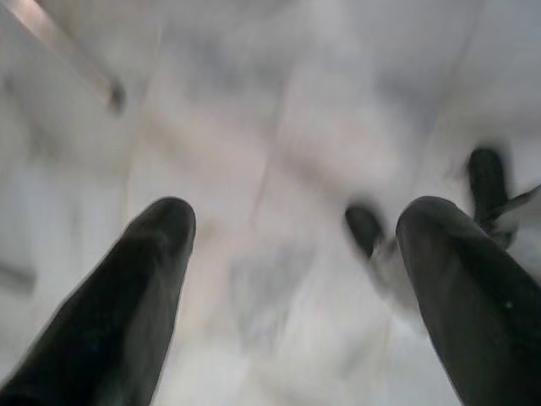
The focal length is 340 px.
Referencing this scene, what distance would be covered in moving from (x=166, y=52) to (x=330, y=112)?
321 millimetres

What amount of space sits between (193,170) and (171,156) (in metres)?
0.051

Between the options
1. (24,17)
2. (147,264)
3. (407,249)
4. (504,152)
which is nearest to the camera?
(147,264)

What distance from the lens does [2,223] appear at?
783mm

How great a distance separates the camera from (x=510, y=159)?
23.85 inches

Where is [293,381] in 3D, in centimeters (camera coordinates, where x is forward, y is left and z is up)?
(67.1, -3.8, -34.1)

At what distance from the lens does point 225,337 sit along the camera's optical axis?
2.206 feet

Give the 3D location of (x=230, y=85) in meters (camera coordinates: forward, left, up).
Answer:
(0.620, 0.080, 0.222)

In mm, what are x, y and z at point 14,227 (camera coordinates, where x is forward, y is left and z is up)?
(779, 601, -44)

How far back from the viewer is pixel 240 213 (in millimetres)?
642

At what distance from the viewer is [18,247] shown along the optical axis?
782mm

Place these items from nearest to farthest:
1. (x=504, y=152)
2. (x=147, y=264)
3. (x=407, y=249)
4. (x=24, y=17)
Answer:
1. (x=147, y=264)
2. (x=407, y=249)
3. (x=24, y=17)
4. (x=504, y=152)

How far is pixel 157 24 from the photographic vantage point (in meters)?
0.618

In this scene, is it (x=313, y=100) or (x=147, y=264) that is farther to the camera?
(x=313, y=100)

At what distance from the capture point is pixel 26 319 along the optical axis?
2.576ft

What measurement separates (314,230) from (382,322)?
21.8cm

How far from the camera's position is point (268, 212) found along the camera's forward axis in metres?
0.638

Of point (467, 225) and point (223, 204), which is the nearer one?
point (467, 225)

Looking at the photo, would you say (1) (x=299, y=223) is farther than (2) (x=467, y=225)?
Yes

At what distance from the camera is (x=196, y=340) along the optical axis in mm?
678

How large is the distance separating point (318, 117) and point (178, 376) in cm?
57.9

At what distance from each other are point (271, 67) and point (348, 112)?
0.525ft

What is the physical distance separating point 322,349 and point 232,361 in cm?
17.9
